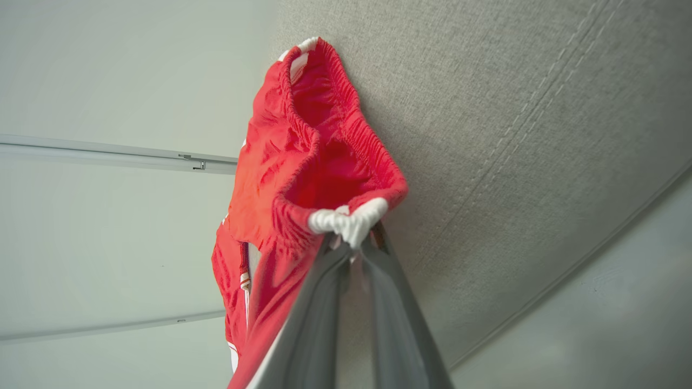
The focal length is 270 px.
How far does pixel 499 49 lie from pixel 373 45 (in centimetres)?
7.6

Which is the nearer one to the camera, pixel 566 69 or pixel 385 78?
pixel 566 69

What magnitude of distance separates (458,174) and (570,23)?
0.256 ft

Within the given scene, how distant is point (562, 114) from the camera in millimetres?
113

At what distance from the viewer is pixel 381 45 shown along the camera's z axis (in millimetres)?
163

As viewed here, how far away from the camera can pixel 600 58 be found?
0.099m

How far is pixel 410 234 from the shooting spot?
17.9 cm

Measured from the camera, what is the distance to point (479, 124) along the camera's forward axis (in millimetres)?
134

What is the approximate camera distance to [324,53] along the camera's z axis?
19.3cm

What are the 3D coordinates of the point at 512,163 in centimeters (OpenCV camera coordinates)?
(8.3, -1.4, 13.2)

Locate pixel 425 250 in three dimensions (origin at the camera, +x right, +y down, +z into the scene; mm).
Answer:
(53, 39, 177)

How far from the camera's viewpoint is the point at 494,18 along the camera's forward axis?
11.5cm

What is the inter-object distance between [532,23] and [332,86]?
0.396 feet

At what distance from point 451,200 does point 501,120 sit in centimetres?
5.0

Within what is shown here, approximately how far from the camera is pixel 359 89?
181 mm

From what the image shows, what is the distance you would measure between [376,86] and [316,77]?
0.051 meters

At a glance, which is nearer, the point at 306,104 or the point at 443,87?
the point at 443,87

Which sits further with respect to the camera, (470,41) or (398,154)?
(398,154)

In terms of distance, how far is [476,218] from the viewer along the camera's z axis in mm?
151

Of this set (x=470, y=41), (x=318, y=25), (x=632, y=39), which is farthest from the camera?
(x=318, y=25)

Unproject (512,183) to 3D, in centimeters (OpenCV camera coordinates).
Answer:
(8.5, -0.4, 13.5)

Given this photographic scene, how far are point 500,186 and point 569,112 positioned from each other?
4.4cm

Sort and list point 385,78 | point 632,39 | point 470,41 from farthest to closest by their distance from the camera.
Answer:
point 385,78 → point 470,41 → point 632,39
